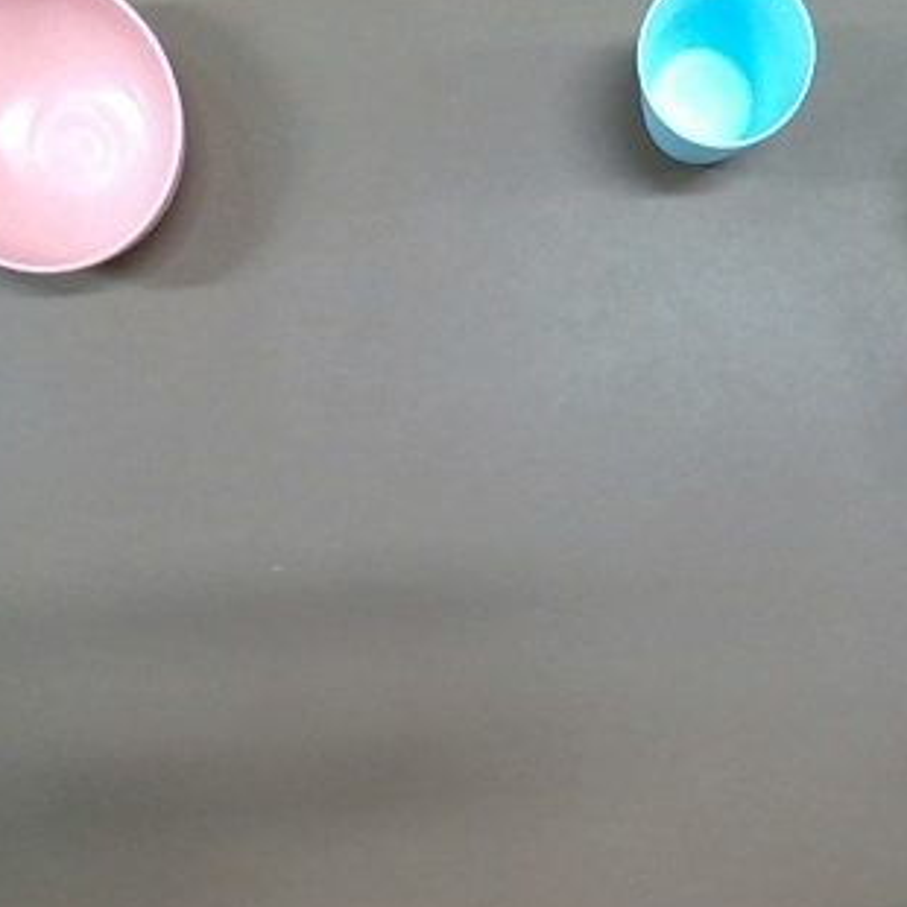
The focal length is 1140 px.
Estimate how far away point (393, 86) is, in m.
0.563
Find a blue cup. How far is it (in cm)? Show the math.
Location: (727, 39)
Edges: (639, 61), (814, 61)
Size in pixels = 814 - 639 = 175 px
True size ~ 8.3 cm
Distance = focal length * true size / size in pixels = 1140 * 8.3 / 175 = 54.1 cm
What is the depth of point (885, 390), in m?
0.591
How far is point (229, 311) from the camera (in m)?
0.583
